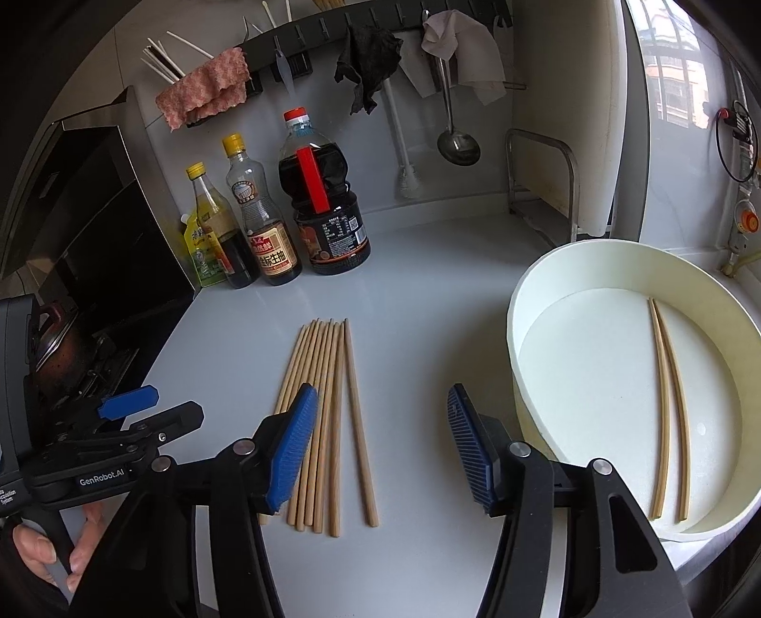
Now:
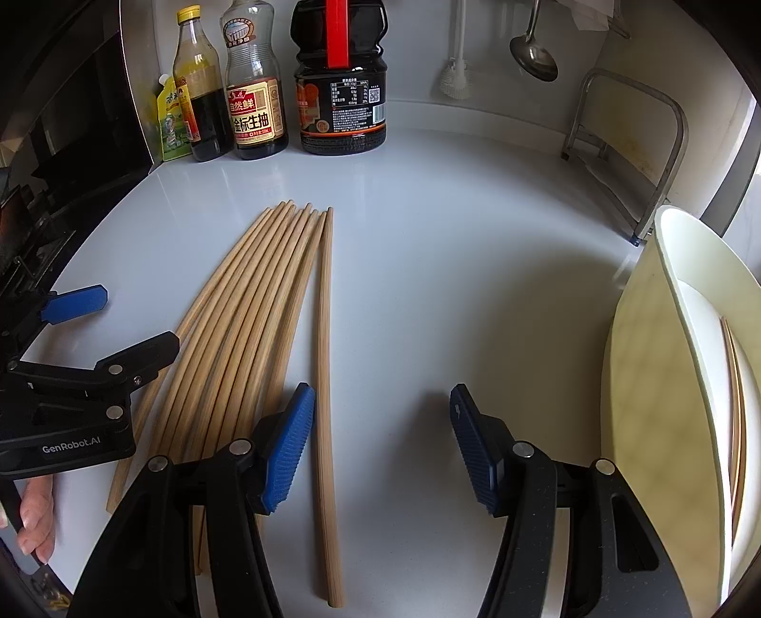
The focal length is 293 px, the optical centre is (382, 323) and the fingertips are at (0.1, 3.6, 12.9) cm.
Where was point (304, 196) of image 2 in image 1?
[326, 311]
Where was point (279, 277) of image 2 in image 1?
[324, 378]
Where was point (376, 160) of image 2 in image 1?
[368, 271]
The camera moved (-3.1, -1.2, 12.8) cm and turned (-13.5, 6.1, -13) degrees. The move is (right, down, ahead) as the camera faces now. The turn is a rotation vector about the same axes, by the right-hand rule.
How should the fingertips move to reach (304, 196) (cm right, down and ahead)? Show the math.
Same point in image 1: (326, 311)
Lens distortion: too large to triangulate
Depth ~ 22.8 cm
Right of the camera ~ -6.7 cm
Down from the camera ~ -10.9 cm
From the fingertips = (right, down, depth) - fingertips = (-6.7, -10.9, 22.8) - (0.1, 3.6, 12.9) = (-6.8, -14.5, 9.9) cm
Would closing now pinch that exact spot? no
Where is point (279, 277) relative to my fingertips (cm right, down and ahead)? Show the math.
Same point in image 1: (324, 378)
Lens distortion: too large to triangulate
Depth ~ 16.4 cm
Right of the camera ~ -6.1 cm
Down from the camera ~ -2.7 cm
From the fingertips = (right, down, depth) - fingertips = (-6.1, -2.7, 16.4) - (0.1, 3.6, 12.9) = (-6.2, -6.3, 3.5) cm
Would closing now pinch that exact spot? no
